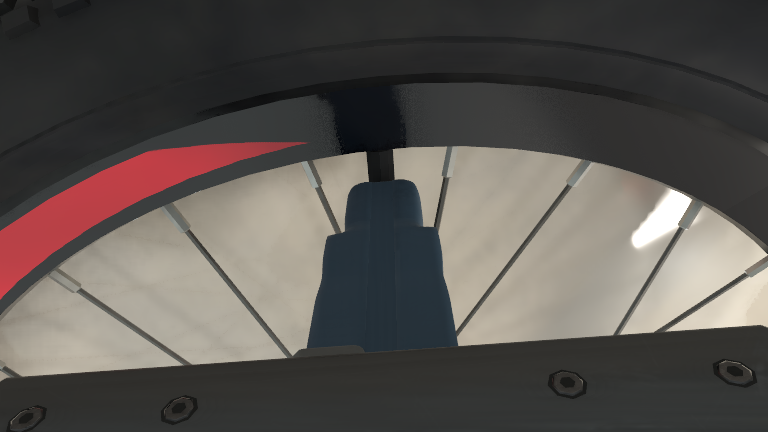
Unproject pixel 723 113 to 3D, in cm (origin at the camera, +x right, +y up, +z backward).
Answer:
(9.5, 2.9, -15.1)

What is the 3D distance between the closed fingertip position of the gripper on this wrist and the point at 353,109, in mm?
34

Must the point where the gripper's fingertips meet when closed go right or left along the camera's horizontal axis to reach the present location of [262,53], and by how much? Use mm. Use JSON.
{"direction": "left", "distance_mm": 29}

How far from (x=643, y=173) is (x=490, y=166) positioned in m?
0.073

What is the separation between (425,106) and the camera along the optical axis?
0.148 meters

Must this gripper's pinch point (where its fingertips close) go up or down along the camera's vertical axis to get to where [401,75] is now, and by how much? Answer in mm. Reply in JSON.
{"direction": "up", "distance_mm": 35}

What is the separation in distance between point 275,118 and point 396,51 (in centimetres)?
3.8

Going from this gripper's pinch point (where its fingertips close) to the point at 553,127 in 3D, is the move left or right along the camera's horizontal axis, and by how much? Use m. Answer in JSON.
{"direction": "right", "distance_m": 0.049}

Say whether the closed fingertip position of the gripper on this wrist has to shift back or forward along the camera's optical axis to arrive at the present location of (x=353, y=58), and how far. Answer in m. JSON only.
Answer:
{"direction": "back", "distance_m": 0.034}

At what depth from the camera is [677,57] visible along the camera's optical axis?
0.136m

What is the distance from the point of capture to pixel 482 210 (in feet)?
0.824

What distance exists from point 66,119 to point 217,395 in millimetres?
90

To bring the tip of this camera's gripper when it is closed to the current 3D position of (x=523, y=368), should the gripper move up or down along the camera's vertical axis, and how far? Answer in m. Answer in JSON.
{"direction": "down", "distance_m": 0.022}

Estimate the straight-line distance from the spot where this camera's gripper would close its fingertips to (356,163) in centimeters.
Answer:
5.7

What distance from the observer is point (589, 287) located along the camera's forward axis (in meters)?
0.314

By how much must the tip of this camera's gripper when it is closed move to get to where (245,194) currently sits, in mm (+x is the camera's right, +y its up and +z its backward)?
(-55, 7, -50)

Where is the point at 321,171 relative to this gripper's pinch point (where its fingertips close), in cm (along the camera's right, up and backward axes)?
(-2.5, 1.6, -5.1)

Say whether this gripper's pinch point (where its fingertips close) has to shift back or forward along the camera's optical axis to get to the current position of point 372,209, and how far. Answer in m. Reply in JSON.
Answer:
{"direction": "back", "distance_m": 0.020}

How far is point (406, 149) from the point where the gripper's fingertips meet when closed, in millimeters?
60

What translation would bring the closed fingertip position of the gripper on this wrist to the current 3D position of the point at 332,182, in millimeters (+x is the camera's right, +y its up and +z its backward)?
(-21, 12, -56)
